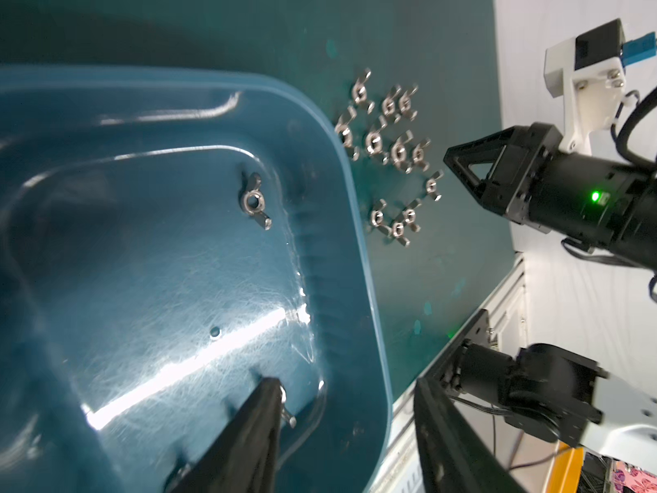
how much further back is point (617, 297) compared to point (141, 136)
(A) 12 in
(B) 1 in
(C) 2 in
(D) 5 in
(A) 12 in

how much further back is point (294, 316) compared to point (56, 257)
(A) 3 in
(B) 1 in
(A) 3 in

how much further back is point (582, 291) compared to point (271, 94)
(A) 14 in
(B) 28 in
(A) 14 in

In this picture, how far from the camera is point (52, 111)?
(A) 2 in
(B) 8 in
(C) 4 in
(C) 4 in

